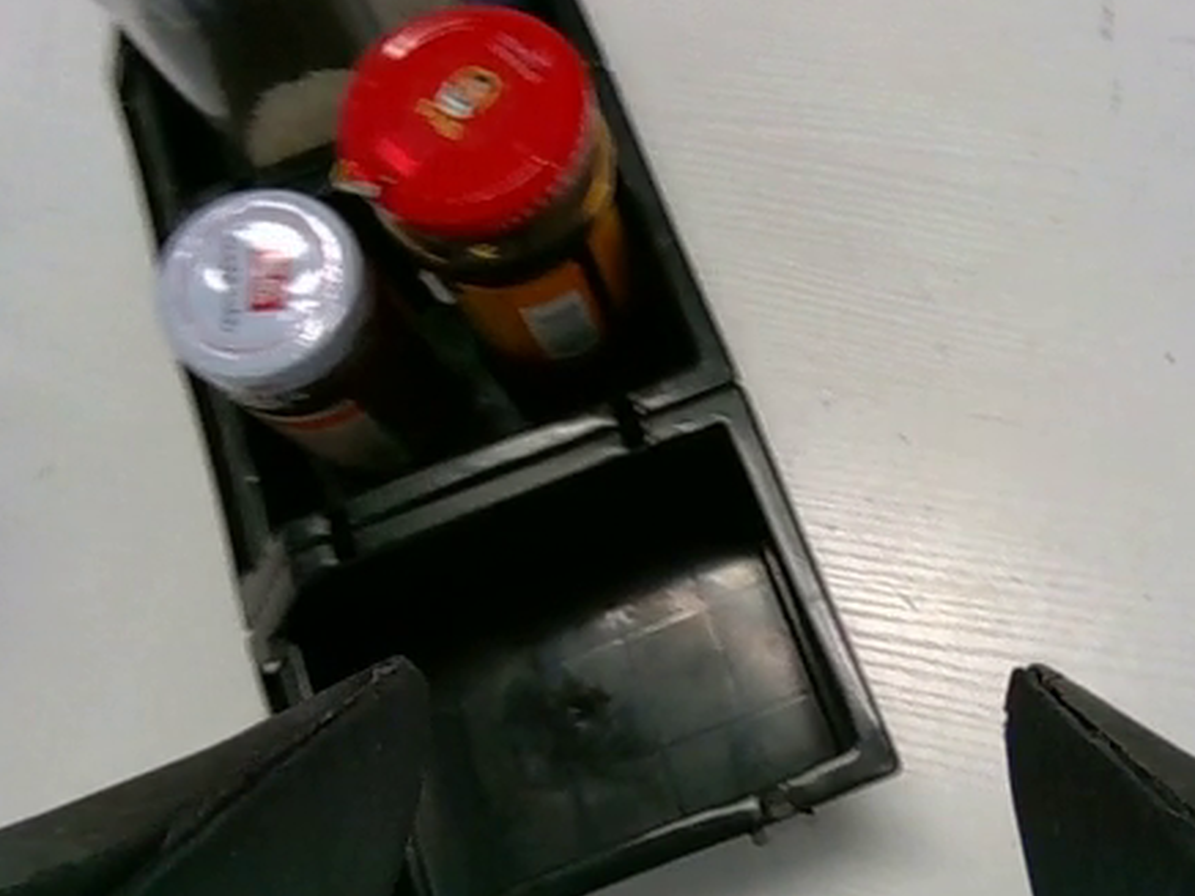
Taking its longest dimension, the red-capped jar measures about 4 in.
Of the pair the black tray and the red-capped jar, the one farther out is the black tray.
